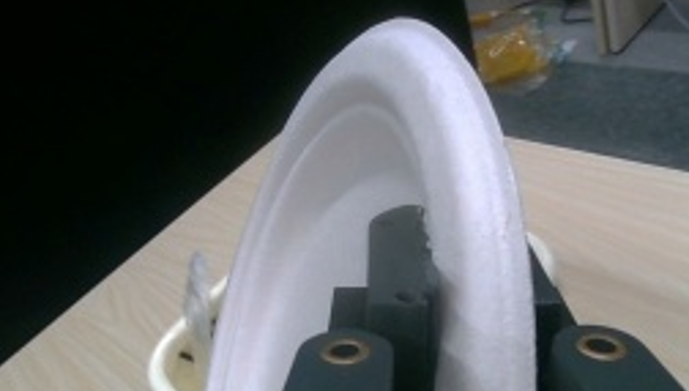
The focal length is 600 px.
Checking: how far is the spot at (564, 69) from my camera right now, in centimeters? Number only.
181.3
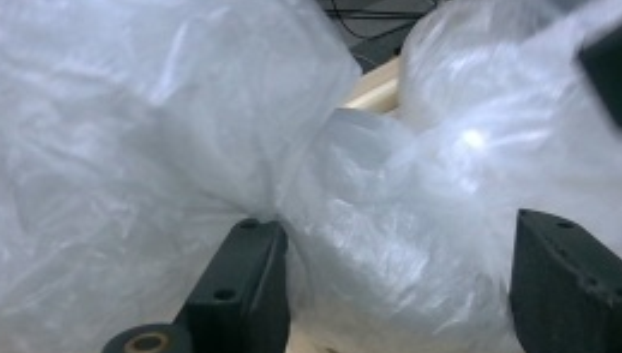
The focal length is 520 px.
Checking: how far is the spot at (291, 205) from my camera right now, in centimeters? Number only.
11.2
